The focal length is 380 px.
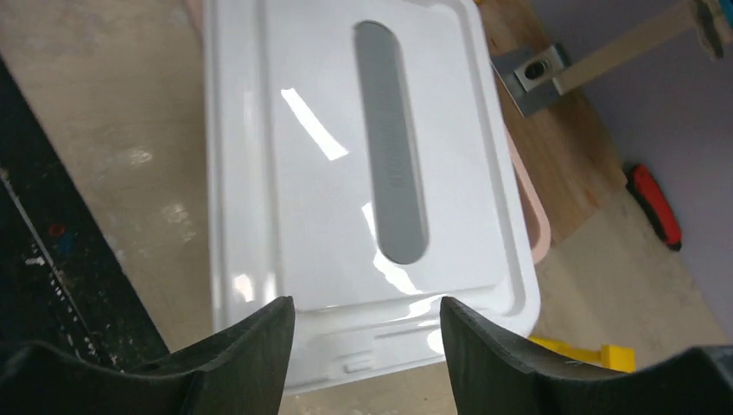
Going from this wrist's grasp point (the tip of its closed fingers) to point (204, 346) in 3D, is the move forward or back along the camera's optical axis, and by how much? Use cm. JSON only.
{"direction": "back", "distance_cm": 5.8}

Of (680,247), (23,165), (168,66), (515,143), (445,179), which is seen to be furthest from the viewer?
(680,247)

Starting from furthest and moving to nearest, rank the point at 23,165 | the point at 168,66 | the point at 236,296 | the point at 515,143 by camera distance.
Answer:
the point at 515,143 → the point at 168,66 → the point at 23,165 → the point at 236,296

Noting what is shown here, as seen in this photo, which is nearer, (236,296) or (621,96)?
(236,296)

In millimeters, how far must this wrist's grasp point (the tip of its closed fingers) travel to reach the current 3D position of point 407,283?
86

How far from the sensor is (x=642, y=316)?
21.82 inches

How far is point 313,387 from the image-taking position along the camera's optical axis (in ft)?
0.631

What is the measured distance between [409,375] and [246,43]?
1.082ft

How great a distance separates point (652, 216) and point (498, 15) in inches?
16.23

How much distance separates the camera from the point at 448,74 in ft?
0.961

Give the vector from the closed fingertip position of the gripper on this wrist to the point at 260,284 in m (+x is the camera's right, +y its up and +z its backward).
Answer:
(-0.056, -0.001, -0.047)

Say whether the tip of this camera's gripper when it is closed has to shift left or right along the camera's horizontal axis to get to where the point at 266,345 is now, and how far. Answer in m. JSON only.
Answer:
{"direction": "left", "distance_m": 0.026}

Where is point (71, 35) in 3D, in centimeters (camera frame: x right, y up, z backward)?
(-26.9, 15.7, -33.0)

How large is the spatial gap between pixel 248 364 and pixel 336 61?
0.213 m

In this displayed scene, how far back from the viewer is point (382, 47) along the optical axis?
27.1 cm

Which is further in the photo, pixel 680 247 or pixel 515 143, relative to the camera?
pixel 680 247

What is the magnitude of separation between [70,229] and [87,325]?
7.7 cm

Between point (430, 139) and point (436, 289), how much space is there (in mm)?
104

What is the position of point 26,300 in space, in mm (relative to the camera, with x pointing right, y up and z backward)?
(-254, -65, -272)

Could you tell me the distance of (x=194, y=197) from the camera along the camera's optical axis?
33.9cm

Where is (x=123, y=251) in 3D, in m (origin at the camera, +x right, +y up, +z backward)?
(-0.206, -0.032, -0.306)

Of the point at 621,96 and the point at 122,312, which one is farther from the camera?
the point at 621,96

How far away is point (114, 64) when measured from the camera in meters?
0.339

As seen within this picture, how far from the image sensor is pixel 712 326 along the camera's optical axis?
2.040 feet

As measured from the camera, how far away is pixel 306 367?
193 mm

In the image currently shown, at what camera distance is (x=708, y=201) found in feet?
1.858

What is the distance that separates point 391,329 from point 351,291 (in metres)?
0.033
